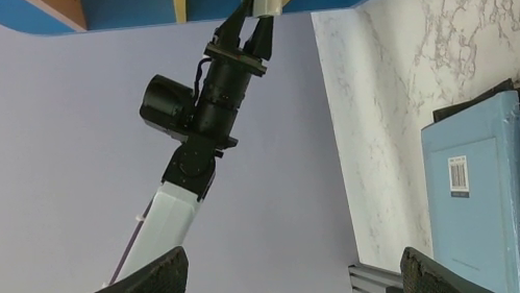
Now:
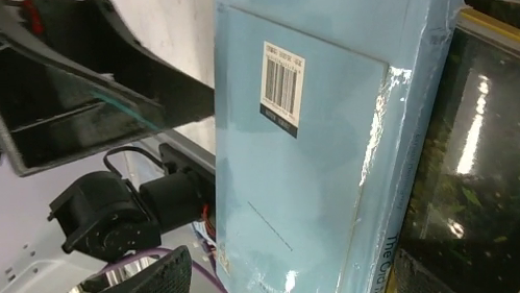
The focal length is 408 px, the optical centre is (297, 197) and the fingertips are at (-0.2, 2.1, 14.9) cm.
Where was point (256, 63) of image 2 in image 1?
[446, 171]
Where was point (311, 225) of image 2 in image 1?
[484, 241]
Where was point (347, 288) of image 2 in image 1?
[509, 267]
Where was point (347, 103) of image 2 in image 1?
[485, 165]
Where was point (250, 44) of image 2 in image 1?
[442, 163]
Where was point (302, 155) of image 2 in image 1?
[473, 204]
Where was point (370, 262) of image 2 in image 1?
[515, 243]
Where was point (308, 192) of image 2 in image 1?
[481, 226]
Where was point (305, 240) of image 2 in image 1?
[484, 253]
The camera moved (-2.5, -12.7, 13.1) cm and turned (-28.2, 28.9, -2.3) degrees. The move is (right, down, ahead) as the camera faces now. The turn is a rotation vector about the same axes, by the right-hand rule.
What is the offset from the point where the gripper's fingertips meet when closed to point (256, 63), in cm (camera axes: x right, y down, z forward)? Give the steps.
Match in image 1: (446, 171)
Lens distortion: small
Corrected for the turn = (446, 171) rotated by (28.2, -28.9, 2.3) degrees = (241, -50)
Shift in y = -50 - 63 = -113 px
Pixels from centre = -50 - 197 = -247 px
Depth = (focal length * move down - pixels from centre * move ahead) / shift = (408 * (-12.7) - (-247) * 13.1) / (-113) = (-5181.6 - (-3235.7)) / (-113) = -1945.9 / (-113) = 17.2 cm
Right of the camera = (x - centre x) * depth / focal length = (256 - 297) * 17.2 / 408 = -1.7 cm
Down from the camera = (y - centre y) * depth / focal length = (63 - 197) * 17.2 / 408 = -5.6 cm
From the fingertips = (right, down, depth) - fingertips = (-1.7, -5.6, 17.2) - (-0.2, 2.1, 14.9) = (-1.5, -7.7, 2.3) cm
Is that point where the fingertips would close? no
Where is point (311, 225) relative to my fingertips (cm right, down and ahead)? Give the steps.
Match in image 1: (484, 241)
Lens distortion: small
Corrected for the turn = (484, 241) rotated by (28.2, -28.9, 2.3) degrees = (270, 36)
Shift in y = 36 - 225 = -189 px
Pixels from centre = 36 - 197 = -161 px
Depth = (focal length * move down - pixels from centre * move ahead) / shift = (408 * (-12.7) - (-161) * 13.1) / (-189) = (-5181.6 - (-2109.1)) / (-189) = -3072.5 / (-189) = 16.3 cm
Right of the camera = (x - centre x) * depth / focal length = (311 - 297) * 16.3 / 408 = 0.6 cm
Down from the camera = (y - centre y) * depth / focal length = (225 - 197) * 16.3 / 408 = 1.1 cm
From the fingertips = (right, down, depth) - fingertips = (0.6, 1.1, 16.3) - (-0.2, 2.1, 14.9) = (0.8, -1.0, 1.4) cm
Is that point where the fingertips would close? no
